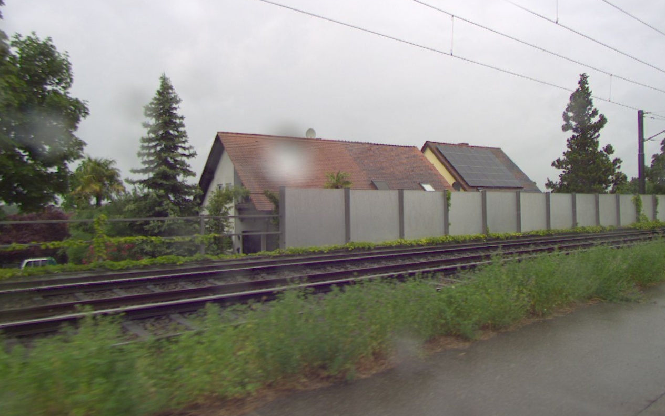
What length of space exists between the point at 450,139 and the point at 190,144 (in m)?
30.9

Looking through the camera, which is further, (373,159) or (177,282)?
(373,159)

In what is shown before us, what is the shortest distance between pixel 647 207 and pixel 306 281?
2795 cm

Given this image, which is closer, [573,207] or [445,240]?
[445,240]

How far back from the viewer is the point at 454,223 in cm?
2001

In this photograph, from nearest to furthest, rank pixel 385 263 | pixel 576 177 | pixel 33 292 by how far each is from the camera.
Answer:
pixel 33 292, pixel 385 263, pixel 576 177

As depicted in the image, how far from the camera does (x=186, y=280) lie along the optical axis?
10.5m

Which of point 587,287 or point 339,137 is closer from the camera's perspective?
point 587,287

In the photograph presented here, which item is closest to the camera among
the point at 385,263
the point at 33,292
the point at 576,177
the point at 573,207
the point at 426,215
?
the point at 33,292

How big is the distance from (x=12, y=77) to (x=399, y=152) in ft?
108

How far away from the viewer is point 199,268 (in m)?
11.8

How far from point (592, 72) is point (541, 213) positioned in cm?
3029

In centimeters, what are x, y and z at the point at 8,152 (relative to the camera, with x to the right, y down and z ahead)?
(-804, -132, 1261)

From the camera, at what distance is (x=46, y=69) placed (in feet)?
42.4

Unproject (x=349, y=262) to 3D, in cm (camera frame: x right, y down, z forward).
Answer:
(42, 135, 1351)

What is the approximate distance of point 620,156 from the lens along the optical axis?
47780 millimetres

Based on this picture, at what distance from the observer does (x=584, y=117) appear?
4790cm

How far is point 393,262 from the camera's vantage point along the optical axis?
549 inches

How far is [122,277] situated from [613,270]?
351 inches

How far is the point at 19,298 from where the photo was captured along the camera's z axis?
8465 millimetres

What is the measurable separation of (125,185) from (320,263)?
17.5 m

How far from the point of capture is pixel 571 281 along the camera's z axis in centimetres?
714

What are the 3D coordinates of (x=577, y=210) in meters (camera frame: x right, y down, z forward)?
(11.91, 0.13, 25.95)
